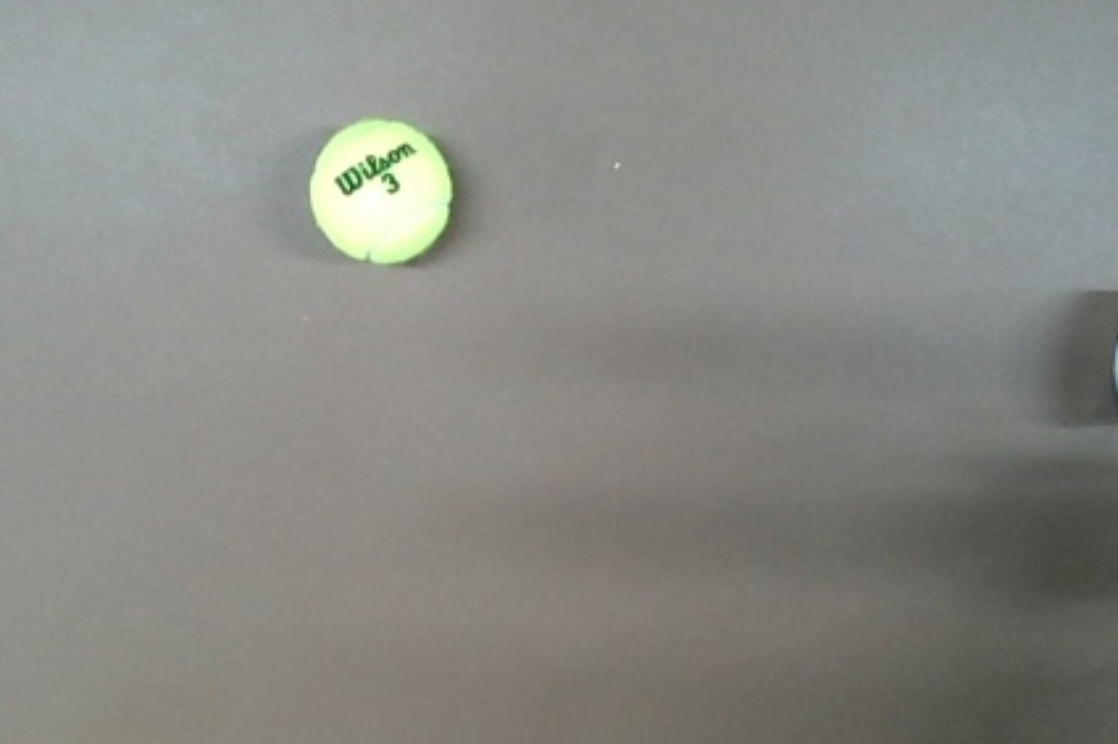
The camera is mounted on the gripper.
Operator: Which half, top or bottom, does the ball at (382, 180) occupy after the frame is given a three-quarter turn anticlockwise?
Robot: top
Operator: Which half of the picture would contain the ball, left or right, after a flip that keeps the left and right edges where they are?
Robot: left
